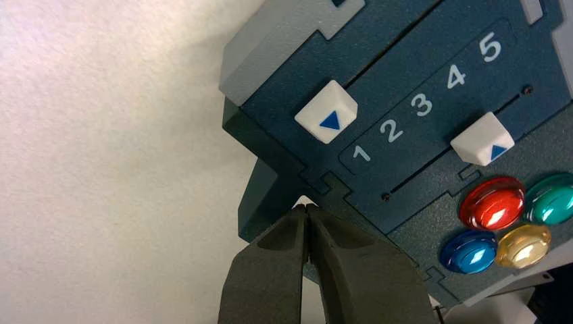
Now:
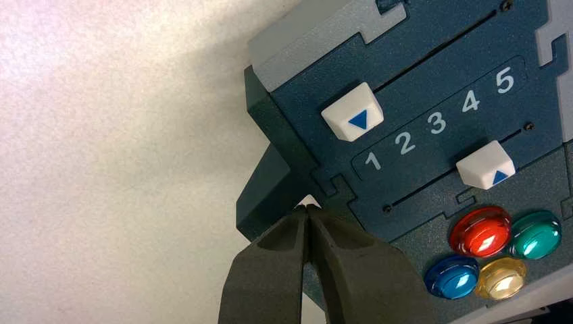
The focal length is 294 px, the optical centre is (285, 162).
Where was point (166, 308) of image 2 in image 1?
[144, 260]
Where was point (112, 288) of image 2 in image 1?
[81, 235]
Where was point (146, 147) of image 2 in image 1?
[105, 56]
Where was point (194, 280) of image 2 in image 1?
[173, 227]
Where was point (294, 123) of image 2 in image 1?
moved
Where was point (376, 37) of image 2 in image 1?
moved
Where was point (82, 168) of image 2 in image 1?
[30, 82]
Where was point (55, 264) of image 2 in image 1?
[12, 204]
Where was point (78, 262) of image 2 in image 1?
[40, 203]
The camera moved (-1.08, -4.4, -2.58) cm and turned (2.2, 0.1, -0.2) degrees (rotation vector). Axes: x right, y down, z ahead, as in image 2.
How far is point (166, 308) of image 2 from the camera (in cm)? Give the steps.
In image 1: (144, 260)
Lens distortion: small
Without the rotation = (144, 260) rotated by (-2.2, -0.1, 0.2) degrees = (141, 272)
Shift in y = 272 - 308 = -36 px
Pixels from centre = 272 - 162 = 110 px
Depth = (focal length * move down - pixels from centre * move ahead) / shift = (294 * (-4.4) - 110 * (-2.58)) / (-36) = (-1293.6 - (-283.8)) / (-36) = -1009.8 / (-36) = 28.0 cm
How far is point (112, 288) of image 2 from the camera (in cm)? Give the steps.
In image 1: (81, 235)
Lens distortion: small
Without the rotation = (81, 235) rotated by (-2.2, -0.1, 0.2) degrees = (78, 246)
Shift in y = 246 - 288 = -42 px
Pixels from centre = 246 - 162 = 84 px
Depth = (focal length * move down - pixels from centre * move ahead) / shift = (294 * (-4.4) - 84 * (-2.58)) / (-42) = (-1293.6 - (-216.72)) / (-42) = -1076.88 / (-42) = 25.6 cm
